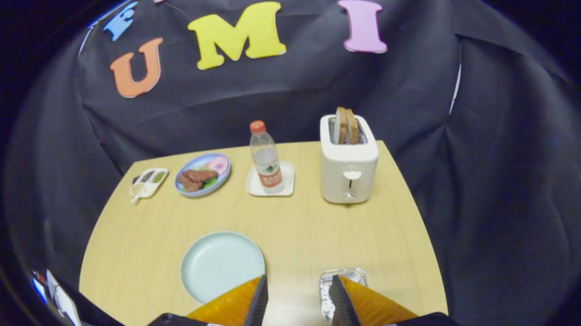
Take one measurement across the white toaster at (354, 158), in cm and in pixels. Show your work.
Actual span: about 11.7 cm
Endpoints: (322, 159), (378, 158)
Span in pixels = sqrt((378 - 322)^2 + (159 - 158)^2) = 56 px
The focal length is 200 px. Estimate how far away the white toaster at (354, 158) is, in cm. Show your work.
Depth = focal length * actual span / span in pixels = 200 * 11.7 / 56 = 41.8 cm
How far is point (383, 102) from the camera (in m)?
0.663
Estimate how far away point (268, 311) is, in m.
0.328
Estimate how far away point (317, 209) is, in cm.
50.7
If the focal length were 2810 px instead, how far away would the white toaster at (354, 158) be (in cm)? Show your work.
Depth = focal length * actual span / span in pixels = 2810 * 11.7 / 56 = 587.1 cm
